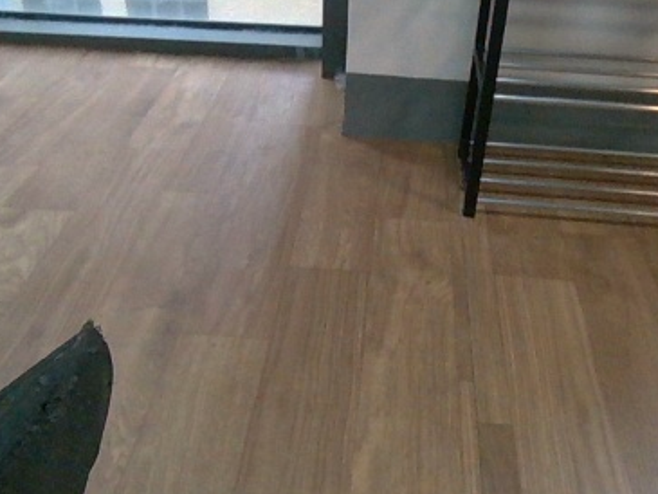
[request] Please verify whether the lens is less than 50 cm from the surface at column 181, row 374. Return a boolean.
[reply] False
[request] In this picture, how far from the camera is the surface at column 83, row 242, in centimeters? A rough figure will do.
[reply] It's 100 cm away.
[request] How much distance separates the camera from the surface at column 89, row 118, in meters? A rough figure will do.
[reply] The surface at column 89, row 118 sits about 1.34 m away.
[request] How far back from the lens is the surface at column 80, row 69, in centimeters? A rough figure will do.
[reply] It's about 153 cm away.
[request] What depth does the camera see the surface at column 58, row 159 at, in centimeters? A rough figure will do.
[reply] It's about 120 cm away.
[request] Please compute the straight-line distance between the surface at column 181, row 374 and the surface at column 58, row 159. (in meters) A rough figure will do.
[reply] About 0.57 m apart.
